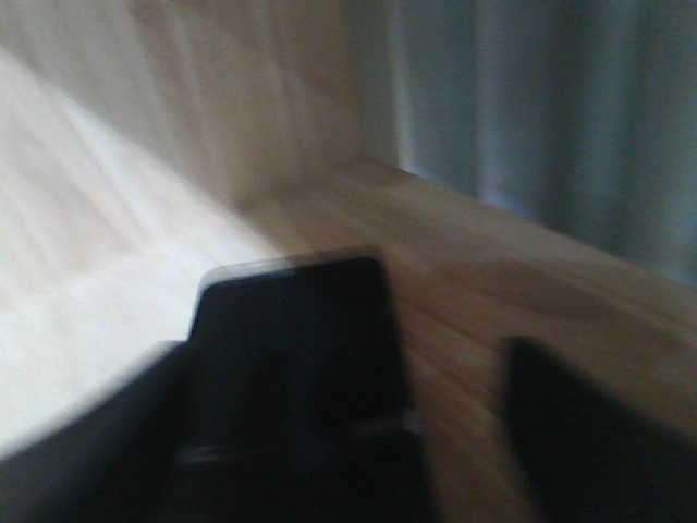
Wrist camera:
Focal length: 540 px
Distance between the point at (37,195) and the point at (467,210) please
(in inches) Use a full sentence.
As the crow flies, the point at (37,195) to the point at (467,210) is 8.0 inches.
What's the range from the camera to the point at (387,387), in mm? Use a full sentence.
The point at (387,387) has a depth from the camera of 171 millimeters.
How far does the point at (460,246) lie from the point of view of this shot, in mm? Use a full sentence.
Seen from the camera, the point at (460,246) lies at a depth of 243 millimeters.
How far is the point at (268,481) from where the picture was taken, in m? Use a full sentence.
The camera is separated from the point at (268,481) by 0.148 meters.
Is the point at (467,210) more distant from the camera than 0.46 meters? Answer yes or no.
no
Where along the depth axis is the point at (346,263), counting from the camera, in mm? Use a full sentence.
Along the camera's viewing axis, the point at (346,263) is 234 millimeters out.
